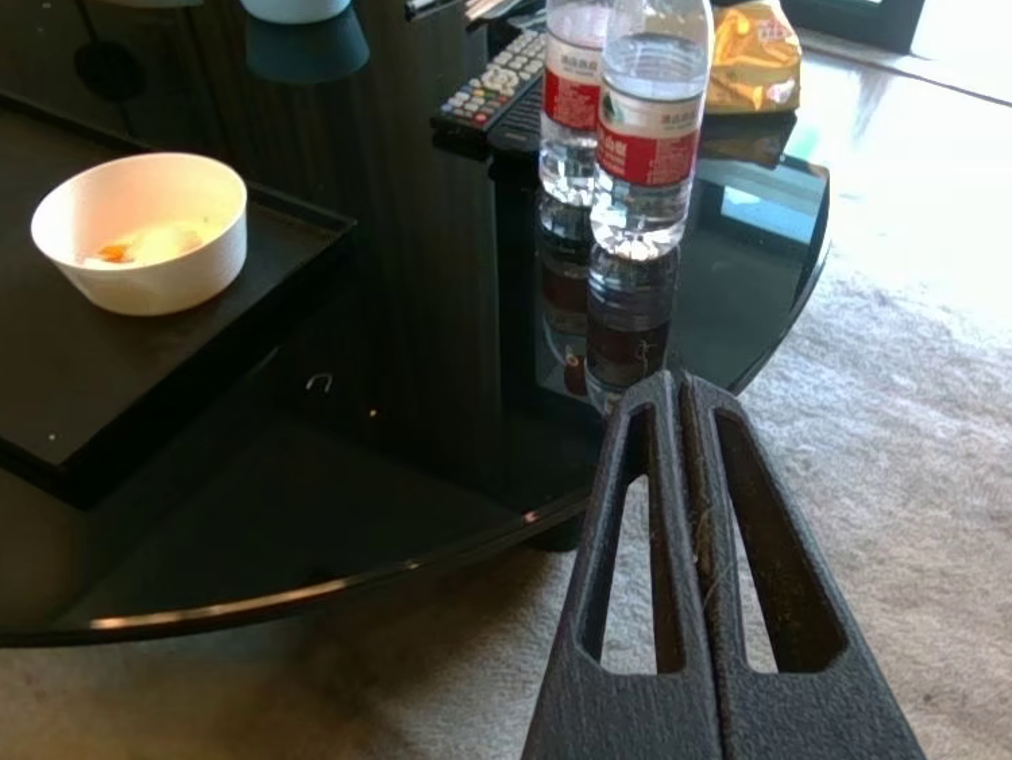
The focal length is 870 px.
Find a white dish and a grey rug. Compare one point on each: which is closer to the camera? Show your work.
White dish: at (142, 192), depth ≈ 55.0 cm
Grey rug: at (286, 752), depth ≈ 78.8 cm
Depths: 55.0 < 78.8
Closer to the camera: white dish
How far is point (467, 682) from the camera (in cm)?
84.4
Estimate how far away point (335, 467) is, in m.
0.461
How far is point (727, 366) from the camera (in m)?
0.537
